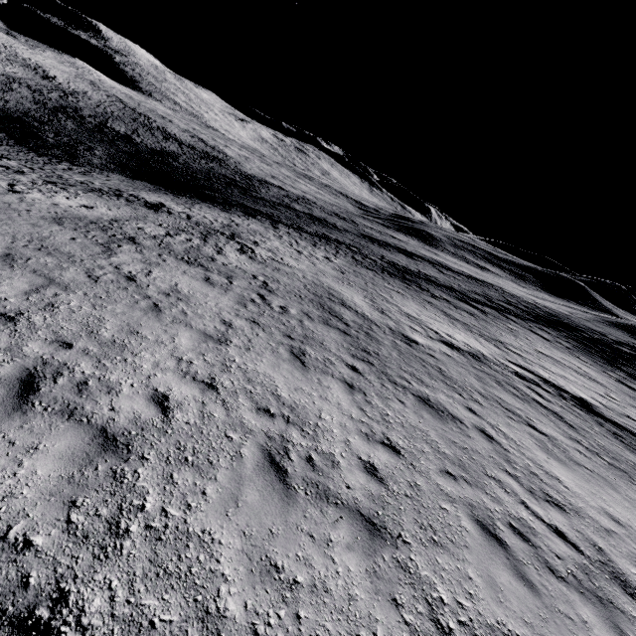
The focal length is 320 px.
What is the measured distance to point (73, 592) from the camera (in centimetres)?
304

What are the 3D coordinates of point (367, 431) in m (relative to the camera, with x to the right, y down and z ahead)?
(1.11, 2.56, 7.17)

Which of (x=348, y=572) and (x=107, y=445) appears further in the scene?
(x=107, y=445)

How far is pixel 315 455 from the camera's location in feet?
19.3

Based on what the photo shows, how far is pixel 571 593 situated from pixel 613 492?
5.64 meters

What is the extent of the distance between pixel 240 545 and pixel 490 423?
875cm

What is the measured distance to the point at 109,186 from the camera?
33281 mm

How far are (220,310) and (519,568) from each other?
31.0ft

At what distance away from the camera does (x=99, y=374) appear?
19.0ft

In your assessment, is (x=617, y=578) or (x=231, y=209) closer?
(x=617, y=578)

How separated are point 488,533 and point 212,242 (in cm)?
1925

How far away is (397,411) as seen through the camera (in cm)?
852

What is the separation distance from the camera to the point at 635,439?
14.5m

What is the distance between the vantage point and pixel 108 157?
53.7 metres

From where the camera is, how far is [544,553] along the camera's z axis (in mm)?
5770

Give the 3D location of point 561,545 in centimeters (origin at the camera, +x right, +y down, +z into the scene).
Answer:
(471, 439, 614)

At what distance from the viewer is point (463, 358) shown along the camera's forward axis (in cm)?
1588

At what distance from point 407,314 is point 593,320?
37.5m

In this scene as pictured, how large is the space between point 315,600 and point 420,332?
15032mm

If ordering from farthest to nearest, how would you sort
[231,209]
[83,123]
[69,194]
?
[83,123] → [231,209] → [69,194]

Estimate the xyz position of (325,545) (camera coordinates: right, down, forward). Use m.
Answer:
(0.10, 3.14, 4.39)

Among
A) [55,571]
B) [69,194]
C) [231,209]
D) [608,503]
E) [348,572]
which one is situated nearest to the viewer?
[55,571]
